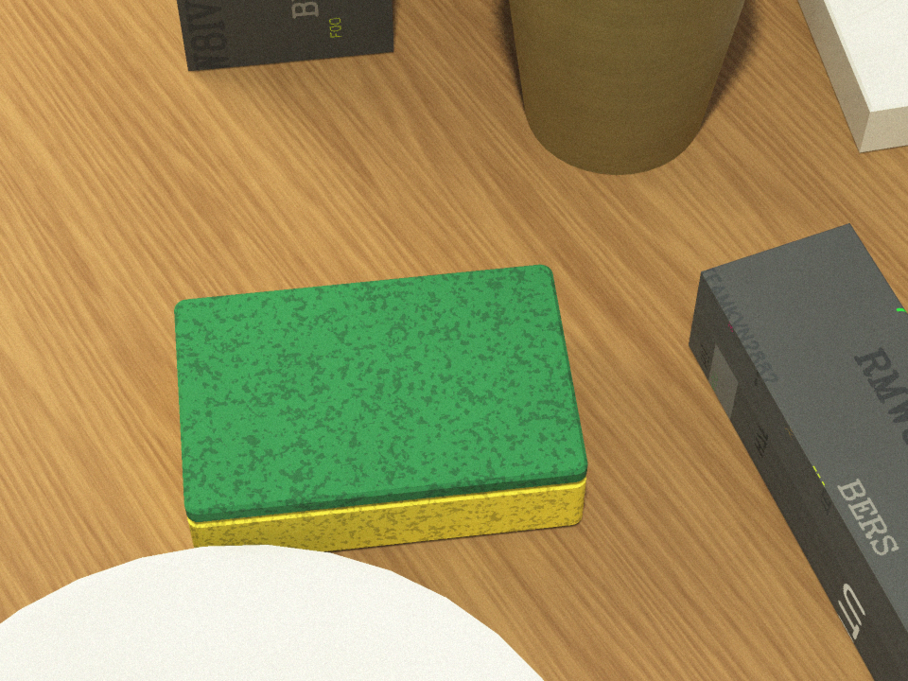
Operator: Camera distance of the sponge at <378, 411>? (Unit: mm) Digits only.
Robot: 534
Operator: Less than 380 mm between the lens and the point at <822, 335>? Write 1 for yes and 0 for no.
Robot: 0
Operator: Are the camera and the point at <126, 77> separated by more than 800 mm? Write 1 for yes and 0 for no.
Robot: 0
